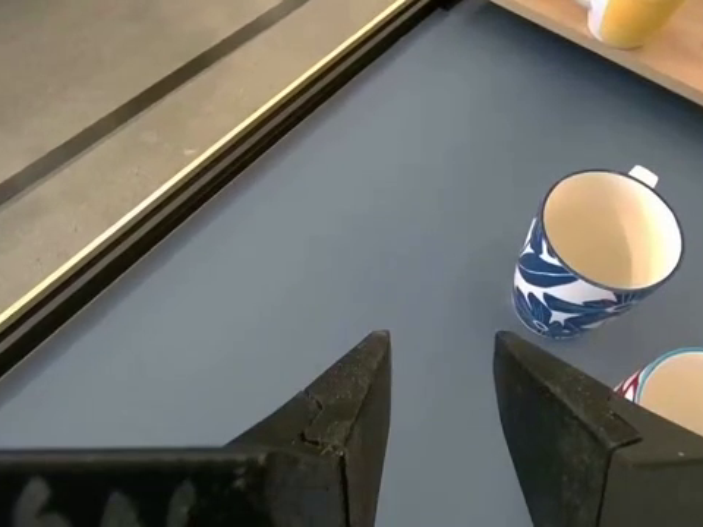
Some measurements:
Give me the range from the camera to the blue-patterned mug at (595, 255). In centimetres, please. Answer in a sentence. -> The depth of the blue-patterned mug at (595, 255) is 29.8 centimetres.
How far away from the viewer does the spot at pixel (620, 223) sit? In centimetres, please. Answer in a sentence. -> From the viewpoint of this photo, the spot at pixel (620, 223) is 28.3 centimetres away.
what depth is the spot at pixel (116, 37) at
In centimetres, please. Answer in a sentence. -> The estimated depth of the spot at pixel (116, 37) from the camera is 183.8 centimetres.
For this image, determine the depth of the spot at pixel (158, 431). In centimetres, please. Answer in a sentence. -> The estimated depth of the spot at pixel (158, 431) from the camera is 32.5 centimetres.
